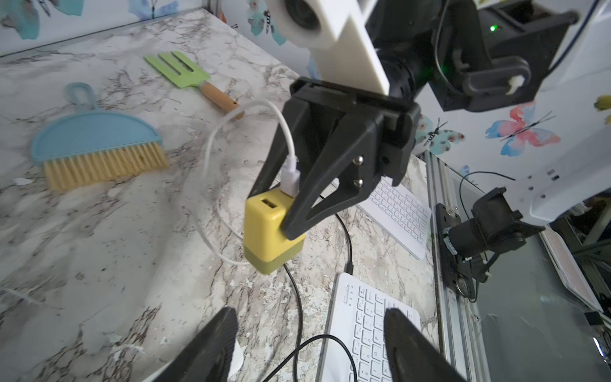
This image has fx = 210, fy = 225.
Estimate depth: the spot at pixel 352,82. I need it in m. Round it.
Answer:
0.14 m.
Estimate depth: the spot at pixel 226,207. I need it in m. Round it.
Answer:
0.30 m.
Estimate depth: the spot at pixel 454,68. I need it in m. Round it.
Answer:
0.16 m.
Estimate depth: the spot at pixel 446,271. I need it in m. Round it.
Answer:
0.41 m.
